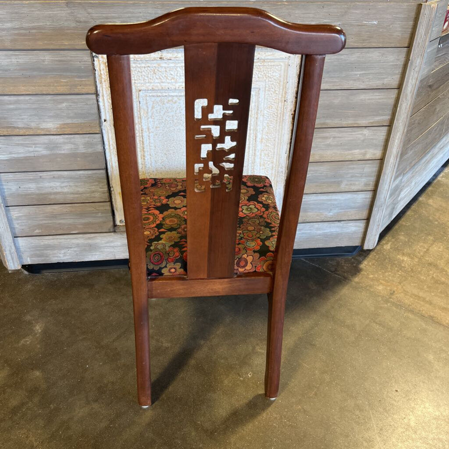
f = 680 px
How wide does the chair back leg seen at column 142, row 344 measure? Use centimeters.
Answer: 3.5 cm
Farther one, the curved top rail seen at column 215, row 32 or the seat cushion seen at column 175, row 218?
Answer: The seat cushion
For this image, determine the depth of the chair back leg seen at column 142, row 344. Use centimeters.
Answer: 188.7 cm
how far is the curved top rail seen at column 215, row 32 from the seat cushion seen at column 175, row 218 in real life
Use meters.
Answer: 0.642 m
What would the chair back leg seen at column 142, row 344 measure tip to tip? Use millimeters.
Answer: 366 mm
